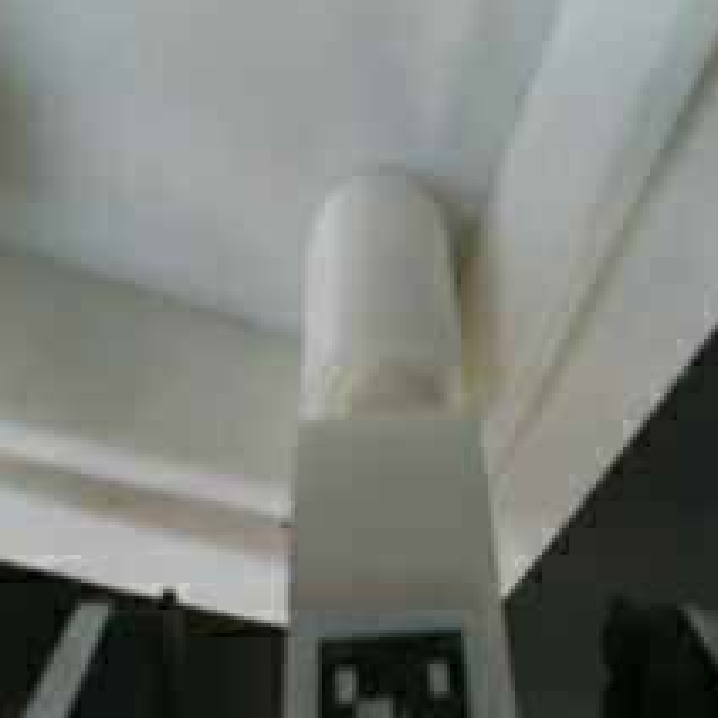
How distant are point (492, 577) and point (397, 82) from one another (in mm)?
56

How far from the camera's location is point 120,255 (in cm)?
12.4

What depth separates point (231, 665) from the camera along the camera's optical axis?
9.16 inches

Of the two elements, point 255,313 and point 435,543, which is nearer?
point 435,543

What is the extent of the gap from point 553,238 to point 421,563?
41mm

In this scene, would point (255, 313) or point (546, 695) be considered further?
point (546, 695)

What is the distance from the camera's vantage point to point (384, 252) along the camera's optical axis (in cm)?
10.9

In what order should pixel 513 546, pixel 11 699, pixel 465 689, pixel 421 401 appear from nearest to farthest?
1. pixel 465 689
2. pixel 421 401
3. pixel 513 546
4. pixel 11 699

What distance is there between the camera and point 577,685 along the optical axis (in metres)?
0.25

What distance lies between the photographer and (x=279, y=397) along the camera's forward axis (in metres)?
0.13

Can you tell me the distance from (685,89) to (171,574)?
12.1 centimetres

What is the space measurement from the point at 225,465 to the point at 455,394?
0.174 ft

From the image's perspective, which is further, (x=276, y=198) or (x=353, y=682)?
(x=276, y=198)

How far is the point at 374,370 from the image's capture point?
10.4cm

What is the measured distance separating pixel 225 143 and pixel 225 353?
0.03m

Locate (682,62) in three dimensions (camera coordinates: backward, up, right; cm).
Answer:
(-7.7, 2.4, 4.6)

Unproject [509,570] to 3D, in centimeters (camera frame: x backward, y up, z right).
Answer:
(-13.7, -3.0, 3.8)

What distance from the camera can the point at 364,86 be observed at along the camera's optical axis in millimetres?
106

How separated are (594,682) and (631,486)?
10.0 centimetres

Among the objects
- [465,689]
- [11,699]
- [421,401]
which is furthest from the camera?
[11,699]

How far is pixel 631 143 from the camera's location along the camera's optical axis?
0.272ft

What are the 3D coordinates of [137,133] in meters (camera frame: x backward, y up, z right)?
(-0.109, 0.026, -0.045)

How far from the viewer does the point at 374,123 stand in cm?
11.0
